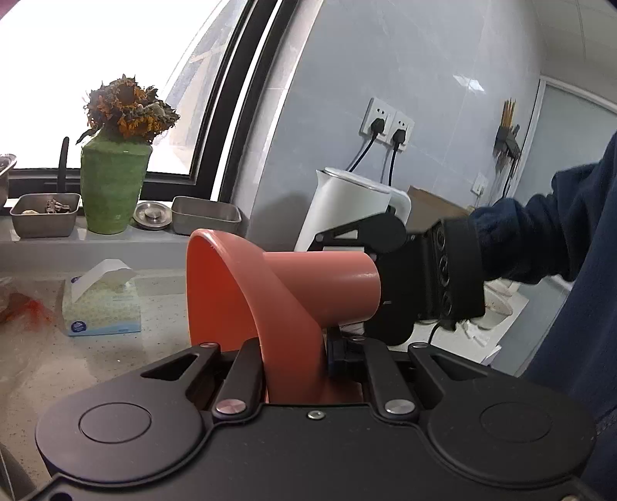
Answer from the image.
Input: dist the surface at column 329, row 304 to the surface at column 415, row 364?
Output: 4.0 cm
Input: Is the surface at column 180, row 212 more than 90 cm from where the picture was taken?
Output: No
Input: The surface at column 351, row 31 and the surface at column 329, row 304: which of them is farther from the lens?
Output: The surface at column 351, row 31
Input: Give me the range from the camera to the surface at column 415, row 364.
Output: 8.6 cm
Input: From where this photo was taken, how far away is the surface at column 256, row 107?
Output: 52.8 cm
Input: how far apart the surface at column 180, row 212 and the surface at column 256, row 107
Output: 26.1 cm
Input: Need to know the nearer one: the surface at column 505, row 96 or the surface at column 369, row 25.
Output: The surface at column 369, row 25
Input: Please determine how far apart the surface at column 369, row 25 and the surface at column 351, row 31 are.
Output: 5.8 cm
